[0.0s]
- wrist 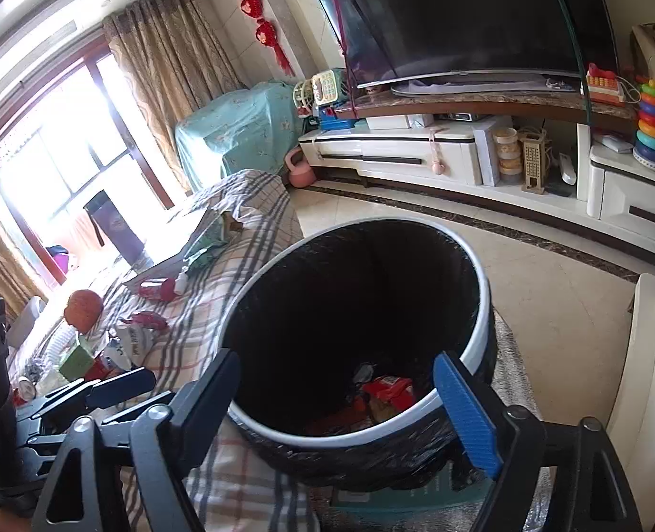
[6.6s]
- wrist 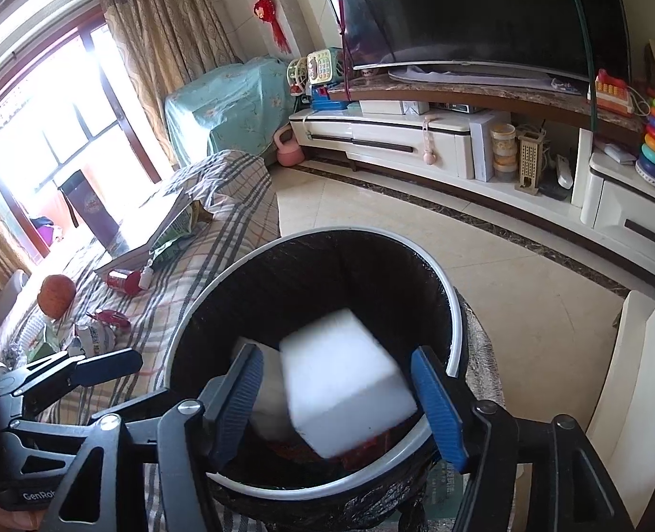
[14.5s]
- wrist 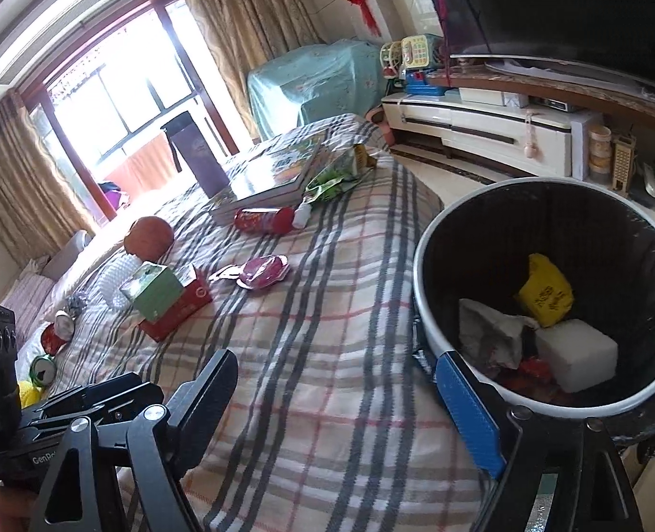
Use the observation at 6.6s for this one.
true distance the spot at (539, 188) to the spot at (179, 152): 240.3 centimetres
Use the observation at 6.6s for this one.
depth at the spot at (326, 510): 9.7 centimetres
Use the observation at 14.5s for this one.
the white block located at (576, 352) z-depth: 14.8 centimetres
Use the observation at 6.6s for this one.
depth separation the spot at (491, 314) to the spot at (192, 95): 105.2 centimetres
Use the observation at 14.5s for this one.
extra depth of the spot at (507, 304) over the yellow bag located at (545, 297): 3.3 centimetres
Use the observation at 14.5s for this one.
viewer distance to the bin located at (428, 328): 14.2 centimetres
